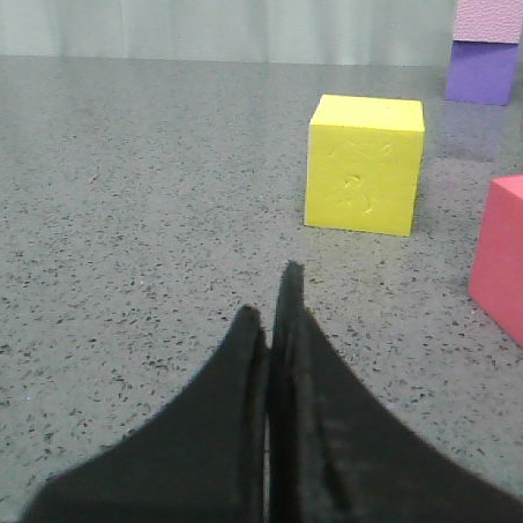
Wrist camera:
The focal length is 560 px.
**Before the grasp: does the yellow cube at pixel x=365, y=141 fit within a 0.03m grip aperture? Answer in JSON.**
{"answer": false}

**In this picture, how far from the camera is the yellow cube at pixel x=365, y=141? Give it in m. Answer in JSON.**
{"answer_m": 0.297}

